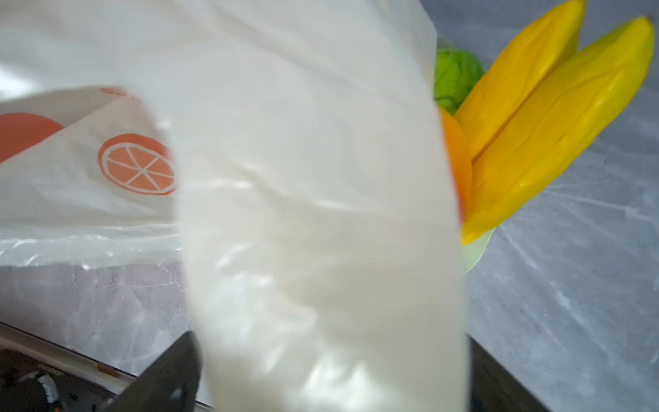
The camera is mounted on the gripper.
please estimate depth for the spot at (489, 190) 0.168 m.
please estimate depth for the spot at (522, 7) 0.279 m.
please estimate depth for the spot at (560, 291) 0.270 m.
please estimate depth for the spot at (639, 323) 0.257 m.
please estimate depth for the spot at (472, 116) 0.175 m.
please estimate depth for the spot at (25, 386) 0.368 m.
